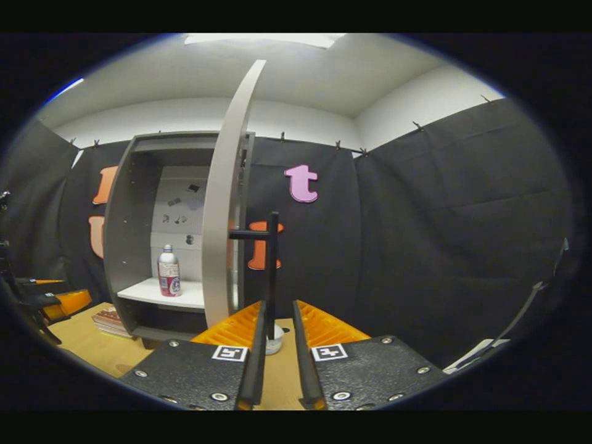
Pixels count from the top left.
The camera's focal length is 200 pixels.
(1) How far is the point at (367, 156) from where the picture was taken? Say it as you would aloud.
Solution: One thousand two hundred eight millimetres.
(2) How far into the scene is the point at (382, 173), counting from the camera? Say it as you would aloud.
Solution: One thousand ninety-two millimetres.
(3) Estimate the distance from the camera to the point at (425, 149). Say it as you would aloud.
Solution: Seven hundred eighty-seven millimetres.
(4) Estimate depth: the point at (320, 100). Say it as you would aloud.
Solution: One thousand seven hundred seventy-three millimetres.
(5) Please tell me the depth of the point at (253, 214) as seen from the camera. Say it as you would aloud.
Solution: Nine hundred eighty-nine millimetres.
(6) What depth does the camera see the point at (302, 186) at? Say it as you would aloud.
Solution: One thousand one hundred two millimetres.
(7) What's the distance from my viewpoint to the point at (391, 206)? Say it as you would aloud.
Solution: One thousand seven millimetres.
